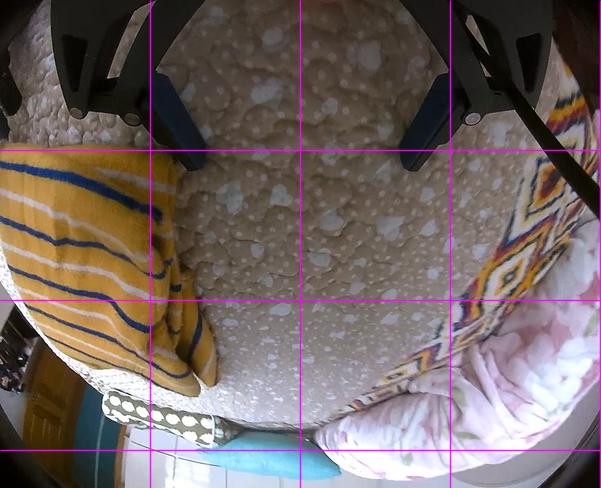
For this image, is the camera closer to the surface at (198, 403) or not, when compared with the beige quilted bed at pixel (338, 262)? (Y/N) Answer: N
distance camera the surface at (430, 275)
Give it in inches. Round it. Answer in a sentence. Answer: The surface at (430, 275) has a depth from the camera of 6 in.
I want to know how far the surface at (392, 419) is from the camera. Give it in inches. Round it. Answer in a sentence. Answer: The z-distance from the camera to the surface at (392, 419) is 13 in.
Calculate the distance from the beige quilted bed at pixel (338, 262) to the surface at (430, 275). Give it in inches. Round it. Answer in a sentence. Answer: The direct distance between the beige quilted bed at pixel (338, 262) and the surface at (430, 275) works out to 3 in.
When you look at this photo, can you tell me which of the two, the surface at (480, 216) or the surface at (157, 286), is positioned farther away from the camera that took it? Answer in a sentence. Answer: Comparing the surface at (480, 216) with the surface at (157, 286), the object at greater depth is the surface at (480, 216).
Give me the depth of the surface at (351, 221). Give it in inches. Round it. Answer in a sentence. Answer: In camera coordinates, the surface at (351, 221) has a depth of 5 in.
